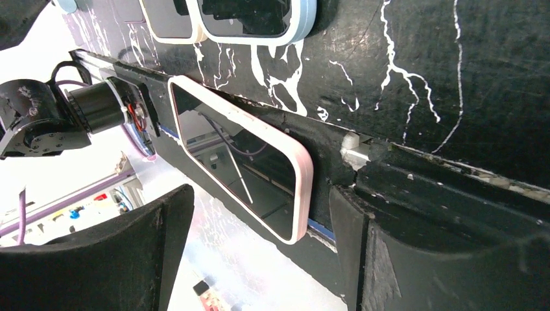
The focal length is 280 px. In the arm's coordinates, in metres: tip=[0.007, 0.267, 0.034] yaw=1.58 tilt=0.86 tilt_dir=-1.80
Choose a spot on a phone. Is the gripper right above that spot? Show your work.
Phone: pixel (257, 162)
Going straight down, the gripper lands at: (281, 178)
Gap right in the image ≈ -0.022 m
Gap up in the image ≈ -0.002 m
Image right, in the arm's axes = (cos(yaw), sin(yaw)) = (cos(1.58), sin(1.58)) = (-0.009, 1.000)
Image up, in the arm's axes = (-sin(yaw), cos(yaw)) = (-1.000, -0.009)
Move = gap right · image right + gap up · image up = -0.022 · (-0.009, 1.000) + (-0.002) · (-1.000, -0.009) = (0.002, -0.022) m
New position = tip + move = (0.007, 0.267) + (0.002, -0.022) = (0.009, 0.245) m
Length of the move = √(0.002² + (-0.022)²) = 0.022 m
Lined up (within 0.02 m)? 0.022 ≥ 0.02, so no
